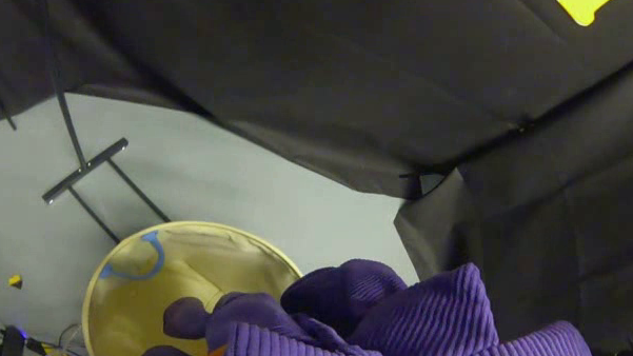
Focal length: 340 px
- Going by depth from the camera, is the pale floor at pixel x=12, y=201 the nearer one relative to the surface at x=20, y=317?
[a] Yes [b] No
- b
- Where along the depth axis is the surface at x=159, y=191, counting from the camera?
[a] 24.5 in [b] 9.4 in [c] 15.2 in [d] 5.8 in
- a
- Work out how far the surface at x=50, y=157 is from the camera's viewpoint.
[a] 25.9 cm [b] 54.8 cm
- b
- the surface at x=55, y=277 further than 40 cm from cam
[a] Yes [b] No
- a
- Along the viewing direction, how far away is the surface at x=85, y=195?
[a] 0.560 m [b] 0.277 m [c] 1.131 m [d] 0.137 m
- a
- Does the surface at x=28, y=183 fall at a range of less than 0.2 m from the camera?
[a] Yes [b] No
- b
